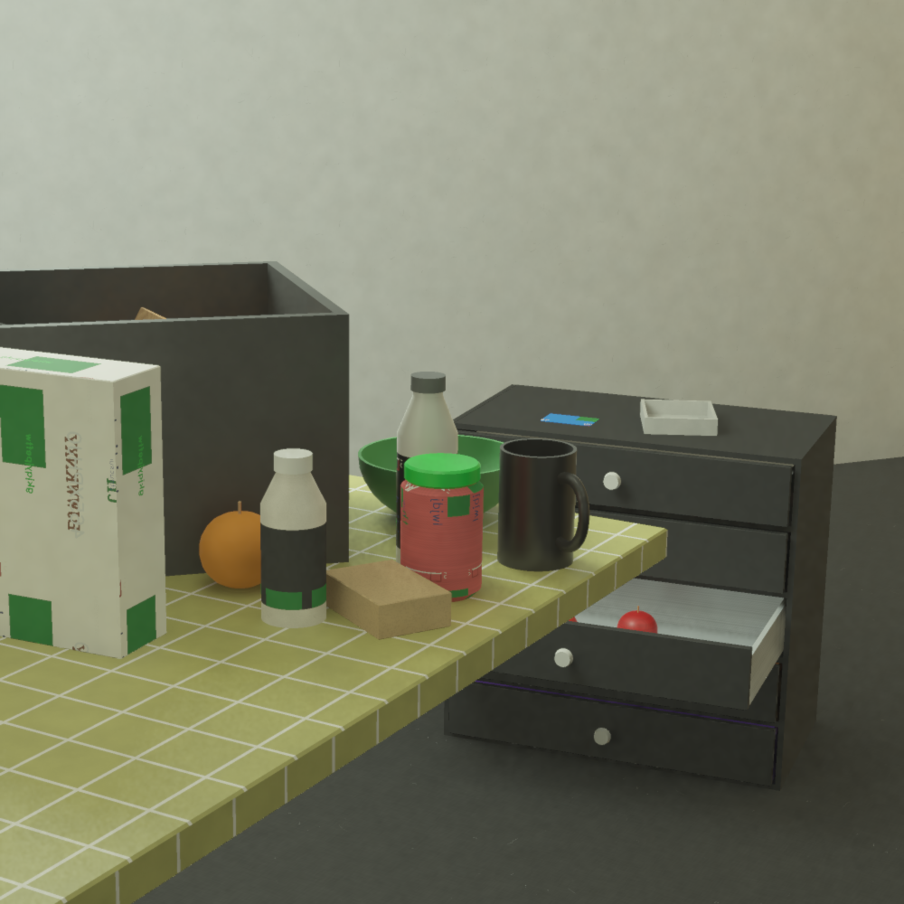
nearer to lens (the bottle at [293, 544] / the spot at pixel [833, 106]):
The bottle at [293, 544].
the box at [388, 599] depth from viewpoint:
1.5 m.
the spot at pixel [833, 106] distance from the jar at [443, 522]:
3.5 m.
